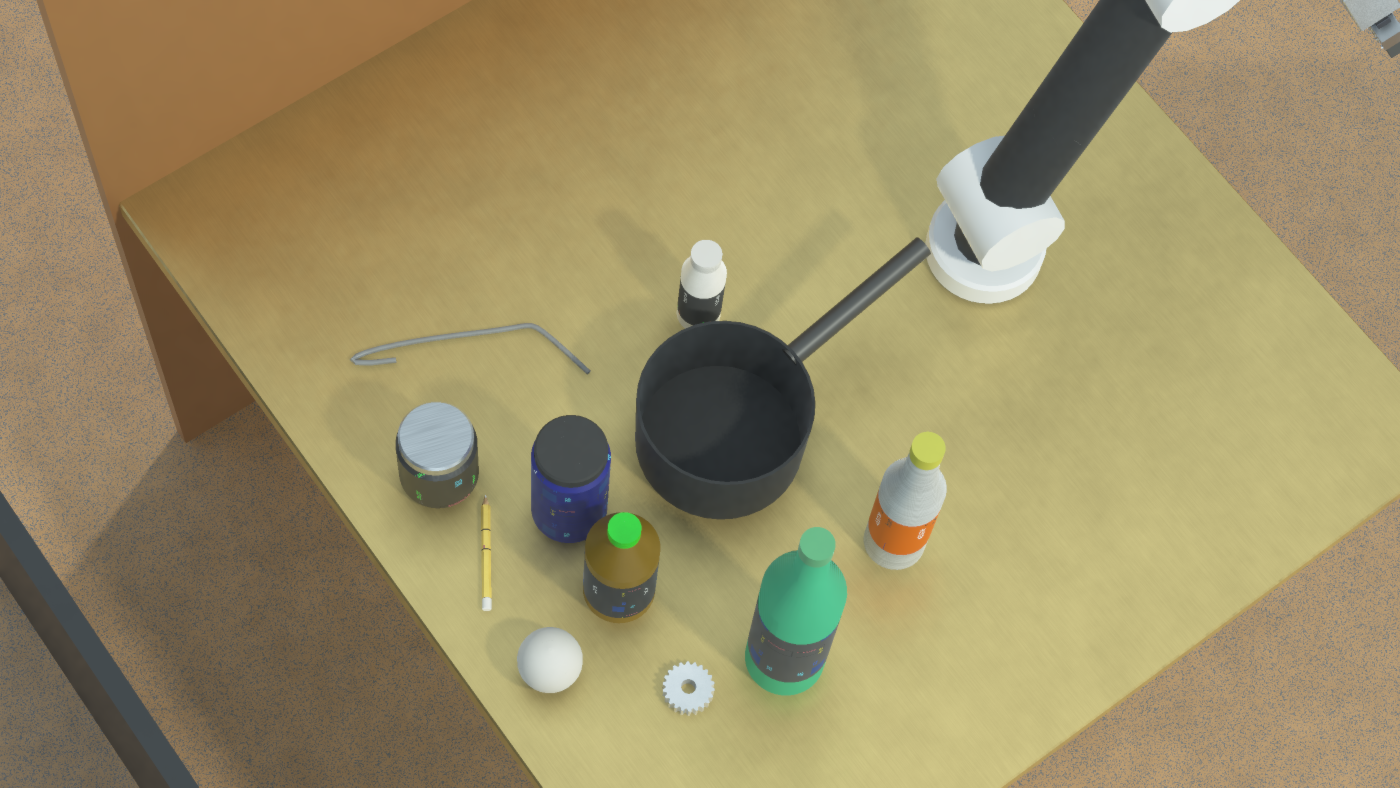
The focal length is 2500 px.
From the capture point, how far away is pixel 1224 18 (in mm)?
3412

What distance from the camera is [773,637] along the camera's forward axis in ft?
7.282

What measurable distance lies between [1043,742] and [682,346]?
0.509 meters

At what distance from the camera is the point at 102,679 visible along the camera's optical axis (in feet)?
7.026

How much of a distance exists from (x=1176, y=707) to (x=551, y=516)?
1006mm

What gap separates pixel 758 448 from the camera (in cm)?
244.6

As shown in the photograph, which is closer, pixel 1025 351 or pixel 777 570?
pixel 777 570

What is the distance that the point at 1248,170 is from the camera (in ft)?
10.877

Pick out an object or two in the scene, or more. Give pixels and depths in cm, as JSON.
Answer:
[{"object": "jar", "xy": [437, 455], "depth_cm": 232.5}]

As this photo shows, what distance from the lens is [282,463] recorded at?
3.061 meters

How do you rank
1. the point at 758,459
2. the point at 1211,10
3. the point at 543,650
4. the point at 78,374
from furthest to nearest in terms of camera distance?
1. the point at 78,374
2. the point at 758,459
3. the point at 543,650
4. the point at 1211,10

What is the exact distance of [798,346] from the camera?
239.2cm

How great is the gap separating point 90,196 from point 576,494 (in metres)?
1.183

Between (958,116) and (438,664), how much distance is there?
913 millimetres

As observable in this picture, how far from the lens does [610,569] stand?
2.260 m

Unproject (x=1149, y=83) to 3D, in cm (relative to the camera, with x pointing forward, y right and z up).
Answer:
(336.2, 60.4, 41.7)

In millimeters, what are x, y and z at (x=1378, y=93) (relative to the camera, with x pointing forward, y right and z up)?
(3377, 916, 405)

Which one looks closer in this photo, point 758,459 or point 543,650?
point 543,650
